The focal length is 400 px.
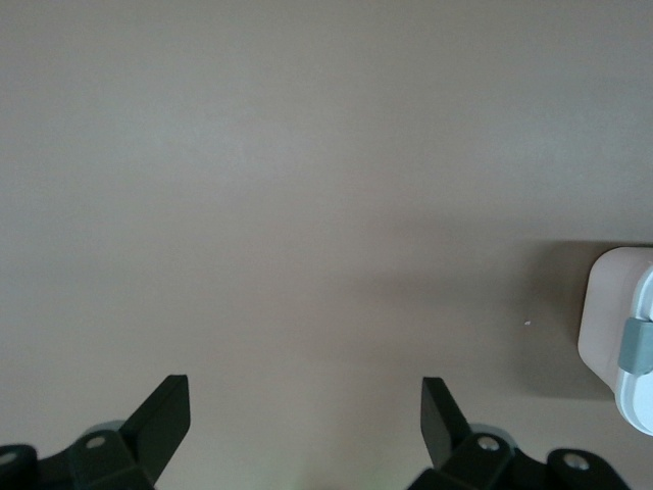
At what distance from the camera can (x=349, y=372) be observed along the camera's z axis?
2.101 ft

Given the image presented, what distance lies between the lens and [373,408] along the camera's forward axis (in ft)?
2.14

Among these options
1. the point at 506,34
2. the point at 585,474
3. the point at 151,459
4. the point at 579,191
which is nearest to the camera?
the point at 585,474

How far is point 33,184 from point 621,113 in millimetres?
873

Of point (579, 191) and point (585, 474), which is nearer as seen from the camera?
point (585, 474)

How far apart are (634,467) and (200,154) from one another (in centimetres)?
86.0

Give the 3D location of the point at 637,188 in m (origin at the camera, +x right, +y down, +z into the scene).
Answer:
(0.447, -0.089, 0.570)

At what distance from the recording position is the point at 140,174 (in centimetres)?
59.3

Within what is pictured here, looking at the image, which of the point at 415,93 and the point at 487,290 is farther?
the point at 487,290

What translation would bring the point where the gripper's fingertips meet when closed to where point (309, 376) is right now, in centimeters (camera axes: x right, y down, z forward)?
(-2.2, 14.4, 48.0)

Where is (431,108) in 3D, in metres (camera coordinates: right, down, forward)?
(0.144, -0.200, 0.560)

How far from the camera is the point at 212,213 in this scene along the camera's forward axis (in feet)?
1.97

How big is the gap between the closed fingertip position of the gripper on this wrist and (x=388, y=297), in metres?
0.46

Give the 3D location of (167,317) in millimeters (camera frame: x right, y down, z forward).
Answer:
(-261, 110, 635)

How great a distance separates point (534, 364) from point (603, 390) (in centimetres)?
12.1

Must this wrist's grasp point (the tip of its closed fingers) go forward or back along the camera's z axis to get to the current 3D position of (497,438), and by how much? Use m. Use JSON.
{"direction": "back", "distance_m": 0.056}

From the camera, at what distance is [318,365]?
64.1cm

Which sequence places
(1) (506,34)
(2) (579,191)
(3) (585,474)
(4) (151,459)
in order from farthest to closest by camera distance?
(2) (579,191), (1) (506,34), (4) (151,459), (3) (585,474)

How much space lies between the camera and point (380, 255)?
603mm

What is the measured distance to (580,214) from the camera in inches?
22.82

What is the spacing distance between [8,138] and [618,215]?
91.6 centimetres

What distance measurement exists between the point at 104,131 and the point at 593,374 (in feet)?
2.77

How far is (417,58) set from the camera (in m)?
0.55

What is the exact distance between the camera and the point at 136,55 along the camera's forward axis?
1.842ft

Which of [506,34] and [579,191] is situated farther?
[579,191]

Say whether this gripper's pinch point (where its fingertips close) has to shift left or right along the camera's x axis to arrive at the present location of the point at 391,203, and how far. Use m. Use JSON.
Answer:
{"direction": "right", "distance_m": 0.102}

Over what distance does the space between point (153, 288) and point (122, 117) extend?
26.1 cm
